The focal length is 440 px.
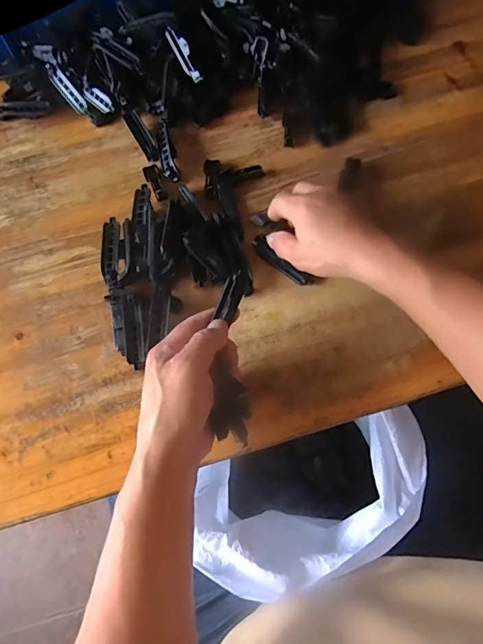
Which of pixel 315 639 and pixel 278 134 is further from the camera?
pixel 278 134

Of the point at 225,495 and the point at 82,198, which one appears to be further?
the point at 225,495

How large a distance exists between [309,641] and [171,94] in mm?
567

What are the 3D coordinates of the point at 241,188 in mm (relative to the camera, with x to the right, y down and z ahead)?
(0, -152, 497)

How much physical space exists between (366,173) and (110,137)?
311 millimetres

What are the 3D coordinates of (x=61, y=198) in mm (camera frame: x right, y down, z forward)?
(-210, -143, 507)

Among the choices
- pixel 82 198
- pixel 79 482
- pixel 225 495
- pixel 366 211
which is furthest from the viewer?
pixel 225 495

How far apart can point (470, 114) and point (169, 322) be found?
433 mm

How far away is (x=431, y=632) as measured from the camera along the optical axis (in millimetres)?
279

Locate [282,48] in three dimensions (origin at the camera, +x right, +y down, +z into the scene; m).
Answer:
(0.048, -0.325, 0.517)

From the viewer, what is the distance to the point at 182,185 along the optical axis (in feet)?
1.613

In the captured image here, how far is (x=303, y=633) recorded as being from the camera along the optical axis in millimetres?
355

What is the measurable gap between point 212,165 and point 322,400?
0.984 feet

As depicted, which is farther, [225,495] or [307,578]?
[225,495]

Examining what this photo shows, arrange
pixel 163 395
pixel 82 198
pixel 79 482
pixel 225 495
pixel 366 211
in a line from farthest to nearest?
1. pixel 225 495
2. pixel 82 198
3. pixel 366 211
4. pixel 79 482
5. pixel 163 395

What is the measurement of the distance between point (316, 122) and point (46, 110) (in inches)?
13.30

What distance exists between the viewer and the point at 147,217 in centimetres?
46.3

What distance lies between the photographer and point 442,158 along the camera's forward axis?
1.662ft

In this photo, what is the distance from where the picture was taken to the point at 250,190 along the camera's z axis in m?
0.497

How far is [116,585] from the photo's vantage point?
0.296 meters

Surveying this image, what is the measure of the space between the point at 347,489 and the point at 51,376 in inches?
18.16

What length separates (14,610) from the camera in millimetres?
1088

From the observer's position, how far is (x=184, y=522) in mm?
326
